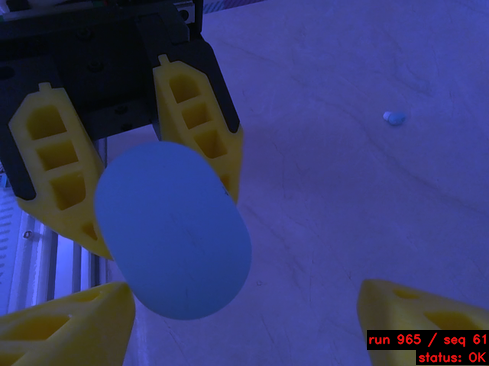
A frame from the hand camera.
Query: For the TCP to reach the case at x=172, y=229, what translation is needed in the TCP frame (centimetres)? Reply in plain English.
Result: 2.2 centimetres left, 2.1 centimetres up and 0.6 centimetres forward in the gripper frame.
